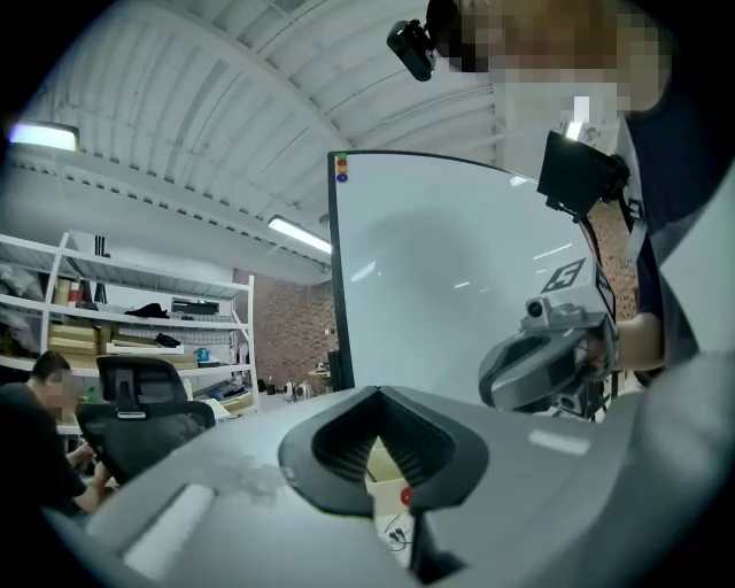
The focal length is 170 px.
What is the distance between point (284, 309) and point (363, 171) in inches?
150.85

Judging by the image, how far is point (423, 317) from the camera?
0.34 metres

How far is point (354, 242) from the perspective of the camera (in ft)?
1.18

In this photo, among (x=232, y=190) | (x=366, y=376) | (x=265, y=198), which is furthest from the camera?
(x=265, y=198)

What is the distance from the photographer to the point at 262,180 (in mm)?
1438

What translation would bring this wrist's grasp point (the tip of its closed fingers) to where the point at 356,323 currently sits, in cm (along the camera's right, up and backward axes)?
(-4.2, 0.6, -21.6)

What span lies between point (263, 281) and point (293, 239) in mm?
2096

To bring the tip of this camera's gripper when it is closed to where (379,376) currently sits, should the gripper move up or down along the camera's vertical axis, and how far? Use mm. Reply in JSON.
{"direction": "down", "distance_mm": 90}

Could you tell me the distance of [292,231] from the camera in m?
1.80

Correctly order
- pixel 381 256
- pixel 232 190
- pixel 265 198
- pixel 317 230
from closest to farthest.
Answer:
1. pixel 381 256
2. pixel 232 190
3. pixel 265 198
4. pixel 317 230

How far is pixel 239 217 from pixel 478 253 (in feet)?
8.38

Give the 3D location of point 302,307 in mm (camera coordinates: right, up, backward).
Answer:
(-1521, -184, -3528)

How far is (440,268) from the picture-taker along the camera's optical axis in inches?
14.45

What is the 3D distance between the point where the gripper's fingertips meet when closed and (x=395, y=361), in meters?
0.22

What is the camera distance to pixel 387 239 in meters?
0.37

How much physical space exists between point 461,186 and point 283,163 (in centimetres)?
174.9

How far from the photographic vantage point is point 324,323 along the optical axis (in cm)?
335.3

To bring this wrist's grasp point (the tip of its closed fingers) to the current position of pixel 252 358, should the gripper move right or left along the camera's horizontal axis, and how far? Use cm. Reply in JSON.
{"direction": "left", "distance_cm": 125.1}

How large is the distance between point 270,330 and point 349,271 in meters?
4.15

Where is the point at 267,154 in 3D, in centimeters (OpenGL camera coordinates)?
(-98.9, 133.1, -118.1)

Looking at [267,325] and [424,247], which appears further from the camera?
[267,325]

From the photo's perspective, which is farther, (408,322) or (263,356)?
(263,356)

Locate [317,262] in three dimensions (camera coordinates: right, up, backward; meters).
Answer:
(-1.202, 0.765, -3.538)

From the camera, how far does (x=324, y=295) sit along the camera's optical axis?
3.44m

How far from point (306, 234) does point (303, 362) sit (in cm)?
263.3

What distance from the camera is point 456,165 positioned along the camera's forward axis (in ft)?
1.52

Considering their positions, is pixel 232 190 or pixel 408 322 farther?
pixel 232 190
